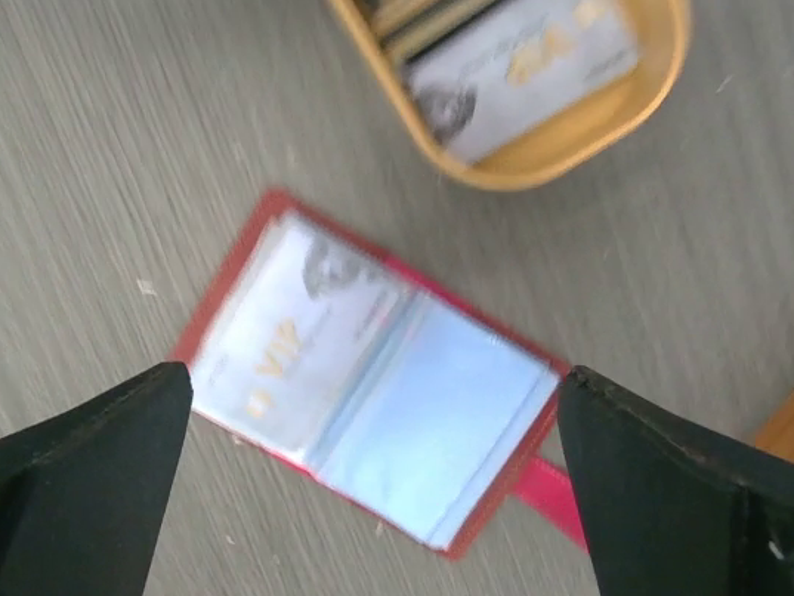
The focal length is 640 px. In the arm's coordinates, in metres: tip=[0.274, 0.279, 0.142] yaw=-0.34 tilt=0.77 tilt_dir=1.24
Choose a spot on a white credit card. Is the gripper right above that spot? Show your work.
White credit card: at (543, 49)
Where the gripper would land: (375, 313)
Error right in the image ~ 0.066 m
Error up in the image ~ 0.104 m
Image right, in the arm's axes = (cos(yaw), sin(yaw)) = (cos(-0.34), sin(-0.34)) = (0.943, -0.333)
Image up, in the arm's axes = (-sin(yaw), cos(yaw)) = (0.333, 0.943)
Move = error right * image right + error up * image up = 0.066 * (0.943, -0.333) + 0.104 * (0.333, 0.943) = (0.097, 0.076) m
Target = tip + move = (0.274, 0.279) + (0.097, 0.076) = (0.371, 0.355) m
Length of the move = sqrt(0.097**2 + 0.076**2) = 0.123 m
Lined up (within 0.02 m)? 0.123 >= 0.02, so no
